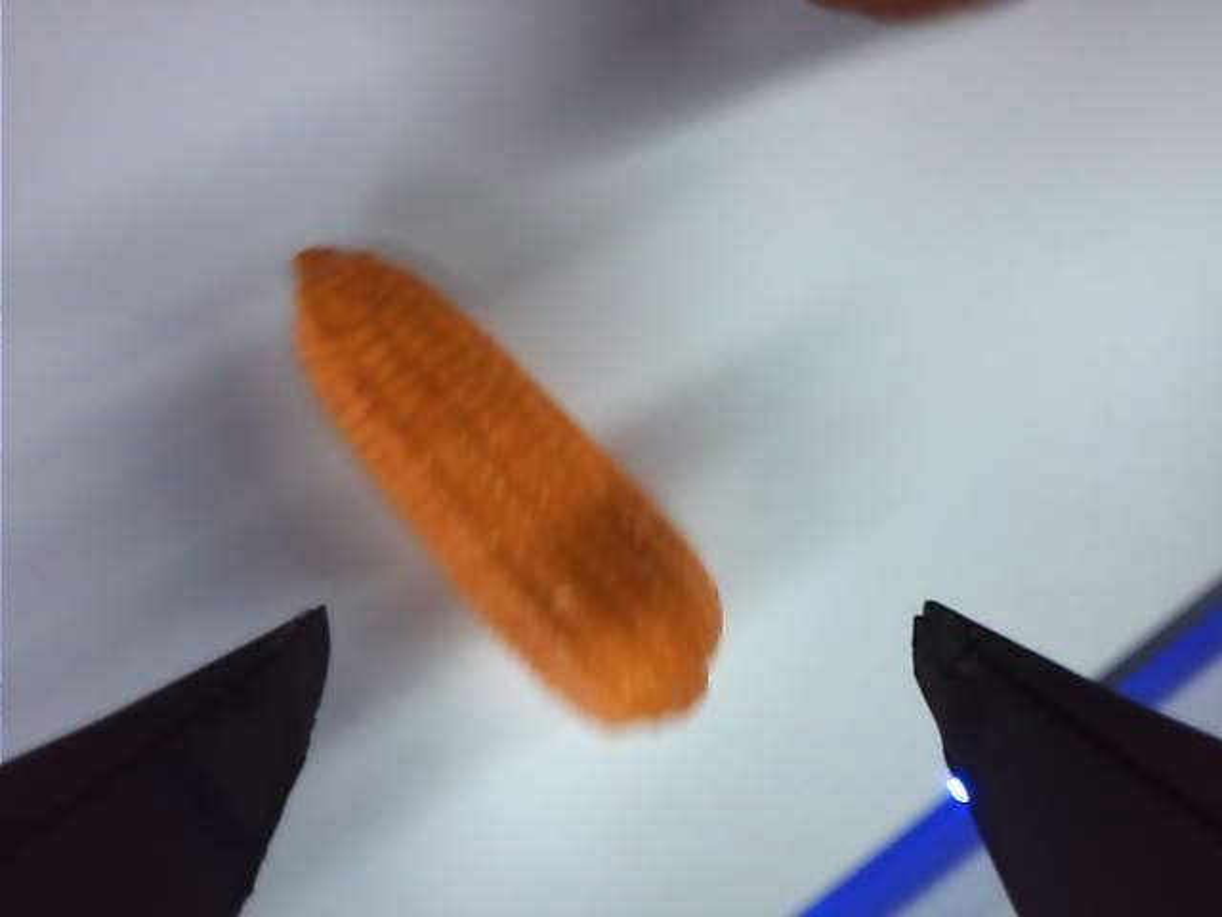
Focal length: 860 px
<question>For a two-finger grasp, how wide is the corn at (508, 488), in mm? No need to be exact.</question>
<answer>About 43 mm</answer>
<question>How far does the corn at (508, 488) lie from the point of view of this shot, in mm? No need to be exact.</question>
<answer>About 184 mm</answer>
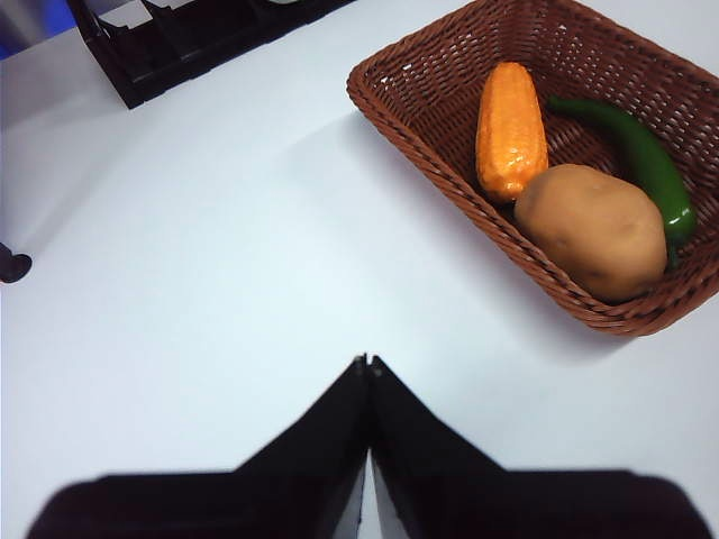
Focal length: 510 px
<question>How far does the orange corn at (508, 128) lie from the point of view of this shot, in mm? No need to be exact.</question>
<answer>About 356 mm</answer>
